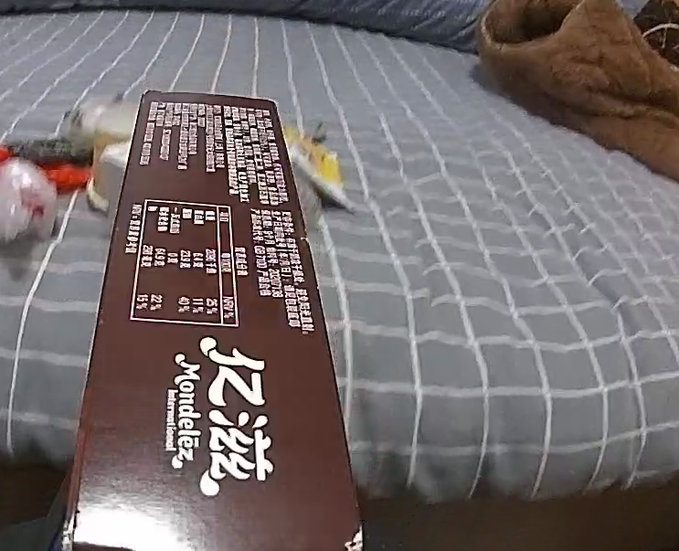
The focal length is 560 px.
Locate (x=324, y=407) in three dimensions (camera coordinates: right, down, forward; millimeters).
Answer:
(-2, 22, 93)

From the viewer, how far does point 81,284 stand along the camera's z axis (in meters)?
0.33

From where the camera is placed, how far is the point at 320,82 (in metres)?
0.74

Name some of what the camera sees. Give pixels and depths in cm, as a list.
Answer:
- long brown box (215, 331): 10.0 cm

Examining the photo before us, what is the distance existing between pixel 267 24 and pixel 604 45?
23.81 inches

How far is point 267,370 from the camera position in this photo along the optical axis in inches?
3.78

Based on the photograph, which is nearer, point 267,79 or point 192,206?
point 192,206

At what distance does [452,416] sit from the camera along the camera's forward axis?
333 mm

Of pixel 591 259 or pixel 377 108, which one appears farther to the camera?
pixel 377 108

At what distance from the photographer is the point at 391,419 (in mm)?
324

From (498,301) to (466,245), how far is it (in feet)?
0.22

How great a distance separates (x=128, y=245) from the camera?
0.365 ft

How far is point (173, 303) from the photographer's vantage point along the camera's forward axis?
0.10 meters

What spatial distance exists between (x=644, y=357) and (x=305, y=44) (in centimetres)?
74.3

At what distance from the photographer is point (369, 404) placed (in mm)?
323

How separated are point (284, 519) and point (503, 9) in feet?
3.08

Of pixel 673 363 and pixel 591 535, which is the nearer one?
pixel 673 363

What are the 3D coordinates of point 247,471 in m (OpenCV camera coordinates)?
(-0.013, 0.030, 0.081)
